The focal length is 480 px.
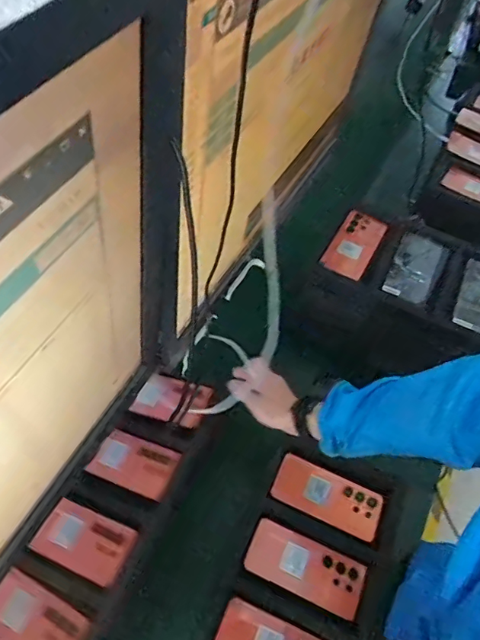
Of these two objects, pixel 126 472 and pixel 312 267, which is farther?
pixel 312 267

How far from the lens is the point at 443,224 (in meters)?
0.967

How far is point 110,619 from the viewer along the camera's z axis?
24.54 inches

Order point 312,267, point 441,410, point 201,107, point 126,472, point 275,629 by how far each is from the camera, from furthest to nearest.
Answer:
1. point 312,267
2. point 126,472
3. point 275,629
4. point 441,410
5. point 201,107

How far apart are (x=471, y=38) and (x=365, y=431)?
103.7cm

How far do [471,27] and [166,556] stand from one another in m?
1.239

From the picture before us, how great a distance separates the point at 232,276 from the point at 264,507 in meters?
0.434

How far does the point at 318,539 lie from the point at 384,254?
1.546ft

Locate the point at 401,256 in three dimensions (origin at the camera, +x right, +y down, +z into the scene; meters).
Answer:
(0.279, -0.110, 0.827)

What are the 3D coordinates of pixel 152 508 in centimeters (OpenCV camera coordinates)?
(-12.9, 27.7, 70.2)

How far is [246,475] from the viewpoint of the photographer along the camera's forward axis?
75.2 cm

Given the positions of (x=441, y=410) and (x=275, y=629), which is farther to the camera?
(x=275, y=629)

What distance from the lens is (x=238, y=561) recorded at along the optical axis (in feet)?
2.263

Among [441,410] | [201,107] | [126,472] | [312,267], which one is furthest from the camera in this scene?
[312,267]

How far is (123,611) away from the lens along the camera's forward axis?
632 mm

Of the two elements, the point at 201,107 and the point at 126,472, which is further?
the point at 126,472

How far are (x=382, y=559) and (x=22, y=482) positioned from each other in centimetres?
60.0

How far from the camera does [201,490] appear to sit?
2.390ft

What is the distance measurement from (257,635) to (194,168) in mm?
638

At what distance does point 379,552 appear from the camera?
27.36 inches

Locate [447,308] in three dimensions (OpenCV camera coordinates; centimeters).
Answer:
(33.8, -1.8, 77.8)

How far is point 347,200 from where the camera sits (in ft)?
3.562

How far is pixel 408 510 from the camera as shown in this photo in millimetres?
727
